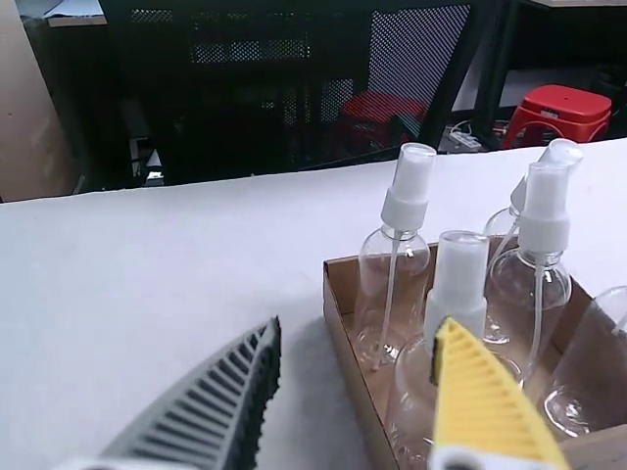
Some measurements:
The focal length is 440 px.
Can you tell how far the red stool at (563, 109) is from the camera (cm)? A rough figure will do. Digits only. 162
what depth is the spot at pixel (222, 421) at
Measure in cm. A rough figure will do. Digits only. 9
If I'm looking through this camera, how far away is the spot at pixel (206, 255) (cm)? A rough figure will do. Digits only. 40
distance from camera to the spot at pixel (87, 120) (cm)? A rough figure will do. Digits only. 177
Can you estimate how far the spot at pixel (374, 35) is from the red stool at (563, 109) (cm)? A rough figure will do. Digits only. 136
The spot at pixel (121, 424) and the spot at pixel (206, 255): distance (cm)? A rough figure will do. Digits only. 17
